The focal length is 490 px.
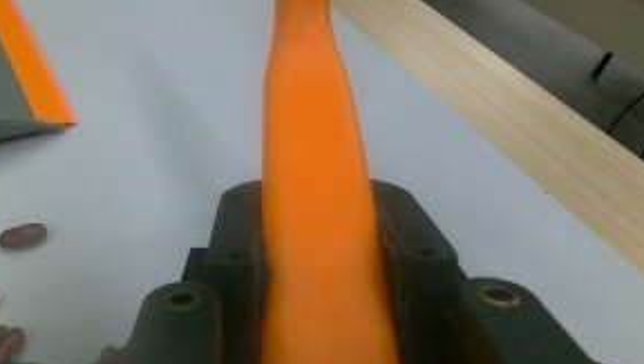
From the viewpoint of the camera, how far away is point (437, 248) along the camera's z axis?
78 millimetres

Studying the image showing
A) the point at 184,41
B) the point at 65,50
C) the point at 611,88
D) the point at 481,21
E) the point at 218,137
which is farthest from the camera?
the point at 481,21

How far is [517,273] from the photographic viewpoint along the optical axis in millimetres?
200

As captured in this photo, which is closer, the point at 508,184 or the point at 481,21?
the point at 508,184

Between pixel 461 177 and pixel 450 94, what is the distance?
0.298 ft

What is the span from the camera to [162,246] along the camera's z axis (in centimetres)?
17.7

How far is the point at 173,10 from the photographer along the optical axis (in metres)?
0.283

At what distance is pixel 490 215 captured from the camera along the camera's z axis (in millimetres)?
218

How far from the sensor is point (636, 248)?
249 millimetres

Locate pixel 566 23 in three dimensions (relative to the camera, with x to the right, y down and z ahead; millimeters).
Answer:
(609, -398, 1295)

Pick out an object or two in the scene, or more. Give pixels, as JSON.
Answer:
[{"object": "brush handle", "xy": [311, 128]}]

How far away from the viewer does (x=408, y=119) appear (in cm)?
25.1

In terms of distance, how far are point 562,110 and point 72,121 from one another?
0.281 metres

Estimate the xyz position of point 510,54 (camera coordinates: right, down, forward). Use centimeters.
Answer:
(60.3, -41.0, 164.6)

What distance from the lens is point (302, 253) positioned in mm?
81

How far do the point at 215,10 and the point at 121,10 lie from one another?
0.055 meters

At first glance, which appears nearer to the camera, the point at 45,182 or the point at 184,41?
the point at 45,182

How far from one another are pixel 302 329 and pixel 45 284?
0.125m
